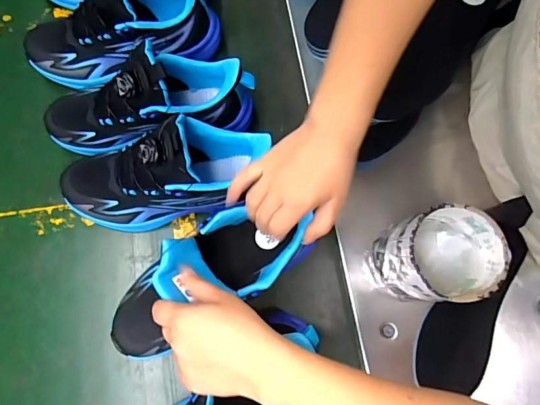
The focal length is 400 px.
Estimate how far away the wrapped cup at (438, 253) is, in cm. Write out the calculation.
Edge pixels: (366, 256), (511, 256)
Real size parallel to the image plane ≈ 14.1 cm
Size in pixels = 511 - 366 = 145 px
Distance from the camera = focal length · real size / size in pixels = 400 · 14.1 / 145 = 38.9 cm
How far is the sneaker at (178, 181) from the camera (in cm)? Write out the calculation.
Edge pixels: (62, 197), (271, 140)
Real size parallel to the image plane ≈ 23.0 cm
Size in pixels = √((271 - 62)² + (197 - 140)²) = 217 px
Distance from the camera = focal length · real size / size in pixels = 400 · 23.0 / 217 = 42.4 cm
